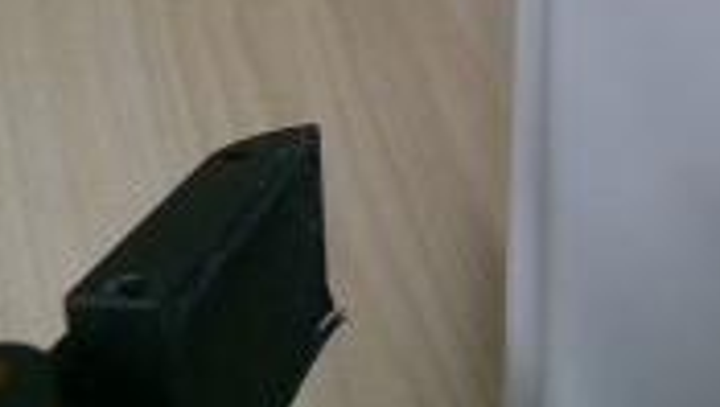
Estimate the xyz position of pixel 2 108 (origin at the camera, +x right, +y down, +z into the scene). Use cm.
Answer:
(-6.5, -1.8, 18.0)

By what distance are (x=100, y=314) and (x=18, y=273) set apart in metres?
0.105

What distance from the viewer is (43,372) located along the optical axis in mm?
70

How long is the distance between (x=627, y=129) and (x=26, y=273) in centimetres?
10.5

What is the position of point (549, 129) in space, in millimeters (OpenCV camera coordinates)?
(29, -11, 133)

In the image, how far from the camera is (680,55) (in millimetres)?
133

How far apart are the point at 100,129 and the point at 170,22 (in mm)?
25

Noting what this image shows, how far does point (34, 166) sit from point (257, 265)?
0.342 ft

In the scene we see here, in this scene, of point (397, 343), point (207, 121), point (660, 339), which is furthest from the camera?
point (207, 121)

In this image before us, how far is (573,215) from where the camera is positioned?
0.126 meters

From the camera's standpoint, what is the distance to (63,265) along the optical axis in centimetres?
16.7

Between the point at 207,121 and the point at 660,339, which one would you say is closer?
the point at 660,339

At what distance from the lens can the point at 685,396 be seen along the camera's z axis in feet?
0.376

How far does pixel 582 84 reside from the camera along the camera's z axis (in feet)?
0.439

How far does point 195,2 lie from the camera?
18.4cm

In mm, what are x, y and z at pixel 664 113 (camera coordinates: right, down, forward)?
(46, -13, 130)

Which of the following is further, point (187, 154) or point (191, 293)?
point (187, 154)

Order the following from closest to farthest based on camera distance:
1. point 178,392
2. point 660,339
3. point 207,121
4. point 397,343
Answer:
point 178,392 < point 660,339 < point 397,343 < point 207,121

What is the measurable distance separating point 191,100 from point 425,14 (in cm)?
4.7

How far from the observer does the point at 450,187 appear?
0.162 meters

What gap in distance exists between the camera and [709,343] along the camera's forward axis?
11.7cm

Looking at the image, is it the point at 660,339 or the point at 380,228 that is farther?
the point at 380,228
